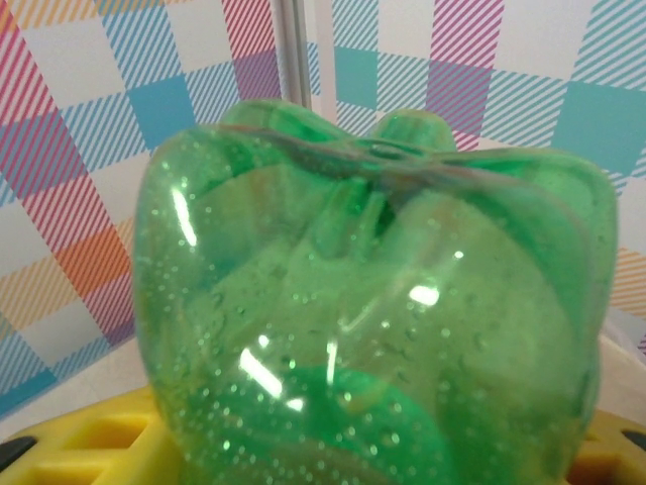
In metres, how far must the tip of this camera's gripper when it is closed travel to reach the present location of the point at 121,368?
0.59

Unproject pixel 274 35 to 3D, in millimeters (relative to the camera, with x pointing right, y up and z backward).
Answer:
(-73, 341, -647)

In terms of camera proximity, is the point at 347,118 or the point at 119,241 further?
the point at 347,118

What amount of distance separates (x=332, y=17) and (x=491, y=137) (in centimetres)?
30.2

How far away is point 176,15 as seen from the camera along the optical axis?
0.53 meters

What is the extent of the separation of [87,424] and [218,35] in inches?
24.51

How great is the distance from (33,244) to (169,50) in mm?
315

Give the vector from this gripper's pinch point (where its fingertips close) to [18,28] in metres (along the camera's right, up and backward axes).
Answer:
(-0.318, 0.262, -0.323)

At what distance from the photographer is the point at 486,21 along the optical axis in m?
0.46

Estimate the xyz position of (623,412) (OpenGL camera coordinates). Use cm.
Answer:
(16.5, -9.1, -21.3)

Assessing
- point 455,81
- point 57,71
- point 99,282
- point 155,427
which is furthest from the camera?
point 99,282

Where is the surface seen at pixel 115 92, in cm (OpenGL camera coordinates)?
(-26.3, 19.6, -51.0)

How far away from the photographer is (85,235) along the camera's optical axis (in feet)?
1.84

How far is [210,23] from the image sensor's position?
0.56 metres

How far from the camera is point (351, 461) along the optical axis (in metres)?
0.05

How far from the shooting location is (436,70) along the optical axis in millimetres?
527

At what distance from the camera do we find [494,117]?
0.50 m

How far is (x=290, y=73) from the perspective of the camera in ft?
2.25

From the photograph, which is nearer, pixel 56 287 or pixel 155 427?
pixel 155 427

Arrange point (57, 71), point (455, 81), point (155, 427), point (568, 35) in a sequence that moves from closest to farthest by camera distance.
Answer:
point (155, 427), point (568, 35), point (57, 71), point (455, 81)

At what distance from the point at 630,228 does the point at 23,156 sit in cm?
71.5

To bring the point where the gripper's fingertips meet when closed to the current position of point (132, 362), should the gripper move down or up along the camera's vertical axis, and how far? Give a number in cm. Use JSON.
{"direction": "down", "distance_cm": 14.1}

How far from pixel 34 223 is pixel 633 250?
738mm

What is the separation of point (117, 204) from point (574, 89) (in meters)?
0.60

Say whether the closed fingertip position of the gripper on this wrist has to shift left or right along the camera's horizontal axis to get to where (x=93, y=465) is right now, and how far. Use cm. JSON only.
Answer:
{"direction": "left", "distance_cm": 3.4}

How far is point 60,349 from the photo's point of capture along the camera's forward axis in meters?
0.61

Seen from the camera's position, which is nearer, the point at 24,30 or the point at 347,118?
the point at 24,30
